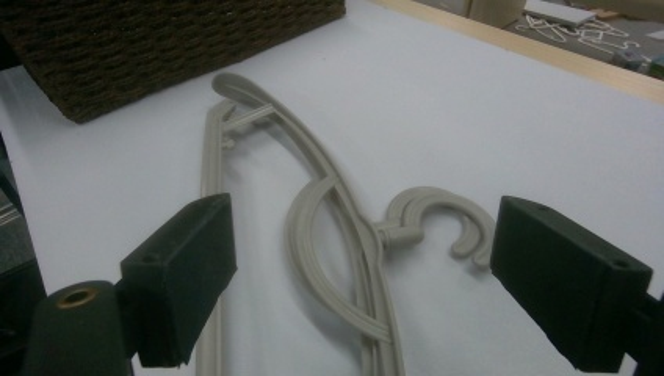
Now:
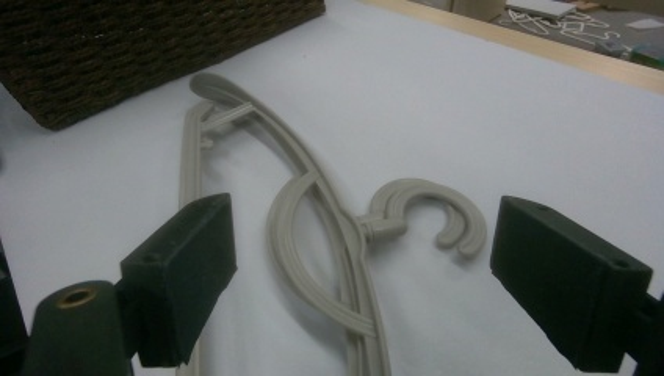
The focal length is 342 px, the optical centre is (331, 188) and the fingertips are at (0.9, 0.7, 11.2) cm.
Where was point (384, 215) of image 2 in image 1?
[401, 222]
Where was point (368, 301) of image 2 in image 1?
[384, 307]
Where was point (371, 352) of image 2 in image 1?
[386, 358]
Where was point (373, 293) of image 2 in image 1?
[389, 299]
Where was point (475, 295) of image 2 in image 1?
[488, 305]
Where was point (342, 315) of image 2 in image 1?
[358, 320]
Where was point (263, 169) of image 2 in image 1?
[283, 172]
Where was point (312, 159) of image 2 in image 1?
[331, 163]
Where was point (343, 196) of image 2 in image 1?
[361, 202]
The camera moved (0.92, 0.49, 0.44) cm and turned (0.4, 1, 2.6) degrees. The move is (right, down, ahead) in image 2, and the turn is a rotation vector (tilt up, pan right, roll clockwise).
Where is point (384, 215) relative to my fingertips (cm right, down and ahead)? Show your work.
In image 1: (401, 222)
Lens distortion: small
With the camera's turn undone = (401, 222) rotated by (-0.4, -1, -2.6) degrees = (396, 221)
Parallax in x = 396 - 384 = 12 px
Pixels from centre = 396 - 331 = 65 px
Depth = (focal length * move right - pixels from centre * move ahead) / parallax = (342 * 0.92 - 65 * 0.44) / 12 = (314.64 - 28.6) / 12 = 286.04 / 12 = 23.8 cm
Right of the camera = (x - centre x) * depth / focal length = (384 - 331) * 23.8 / 342 = 3.7 cm
Down from the camera = (y - centre y) * depth / focal length = (215 - 188) * 23.8 / 342 = 1.9 cm
From the fingertips = (right, down, depth) - fingertips = (3.7, 1.9, 23.8) - (0.9, 0.7, 11.2) = (2.8, 1.2, 12.6) cm
Is that point where the fingertips would close? no
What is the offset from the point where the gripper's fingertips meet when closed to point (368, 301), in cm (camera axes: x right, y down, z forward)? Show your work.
In image 1: (384, 307)
Lens distortion: small
With the camera's turn undone = (384, 307) rotated by (-0.4, -1, -2.6) degrees = (383, 307)
Parallax in x = 383 - 368 = 15 px
Pixels from centre = 383 - 331 = 52 px
Depth = (focal length * move right - pixels from centre * move ahead) / parallax = (342 * 0.92 - 52 * 0.44) / 15 = (314.64 - 22.88) / 15 = 291.76 / 15 = 19.5 cm
Right of the camera = (x - centre x) * depth / focal length = (368 - 331) * 19.5 / 342 = 2.1 cm
Down from the camera = (y - centre y) * depth / focal length = (301 - 188) * 19.5 / 342 = 6.4 cm
From the fingertips = (right, down, depth) - fingertips = (2.1, 6.4, 19.5) - (0.9, 0.7, 11.2) = (1.2, 5.7, 8.3) cm
Is that point where the fingertips would close? no
